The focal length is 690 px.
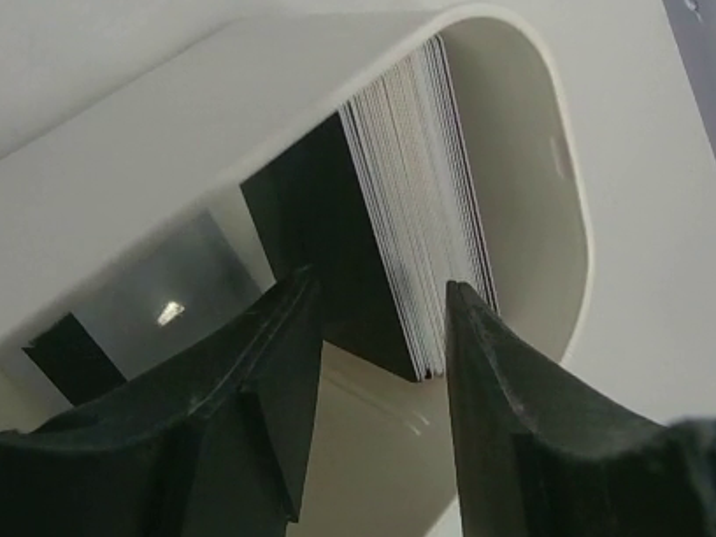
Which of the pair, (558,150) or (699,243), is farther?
(699,243)

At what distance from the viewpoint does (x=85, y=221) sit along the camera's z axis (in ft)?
0.348

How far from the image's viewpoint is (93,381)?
176mm

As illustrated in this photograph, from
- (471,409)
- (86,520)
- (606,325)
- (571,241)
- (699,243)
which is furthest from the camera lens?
(699,243)

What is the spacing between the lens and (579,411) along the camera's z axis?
0.077m

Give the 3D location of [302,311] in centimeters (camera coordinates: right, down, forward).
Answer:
(-1.0, 0.8, 12.6)

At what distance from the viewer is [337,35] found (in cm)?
13.5

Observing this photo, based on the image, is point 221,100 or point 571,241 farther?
point 571,241

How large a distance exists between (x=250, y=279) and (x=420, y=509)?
3.13 inches

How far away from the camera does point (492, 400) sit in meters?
0.083

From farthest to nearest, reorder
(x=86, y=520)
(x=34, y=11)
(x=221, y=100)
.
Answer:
(x=34, y=11)
(x=221, y=100)
(x=86, y=520)

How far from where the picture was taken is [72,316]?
0.168 m

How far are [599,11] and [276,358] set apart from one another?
0.853ft

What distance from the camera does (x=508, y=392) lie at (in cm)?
8.4

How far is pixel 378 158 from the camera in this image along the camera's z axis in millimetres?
149

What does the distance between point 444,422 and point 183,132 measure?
9.8 cm

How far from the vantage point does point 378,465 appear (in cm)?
17.4

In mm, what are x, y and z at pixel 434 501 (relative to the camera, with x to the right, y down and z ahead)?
(18, 53, 162)

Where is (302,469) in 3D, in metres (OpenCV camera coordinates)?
(-0.010, 0.036, 0.129)

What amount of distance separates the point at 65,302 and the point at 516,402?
0.058m

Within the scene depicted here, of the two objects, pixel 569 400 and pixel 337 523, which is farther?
pixel 337 523

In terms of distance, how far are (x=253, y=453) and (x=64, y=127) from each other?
0.096 metres

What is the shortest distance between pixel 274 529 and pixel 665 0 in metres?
0.333
